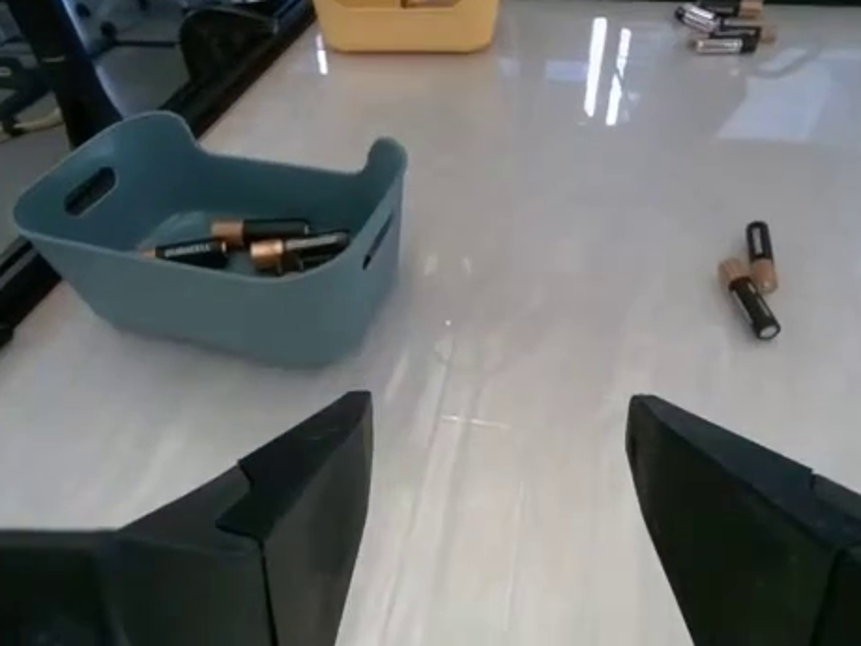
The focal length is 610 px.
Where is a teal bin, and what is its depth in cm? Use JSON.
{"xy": [133, 195], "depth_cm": 30.4}
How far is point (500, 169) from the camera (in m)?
0.355
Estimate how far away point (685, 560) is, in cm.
8.3
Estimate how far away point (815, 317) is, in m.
0.260
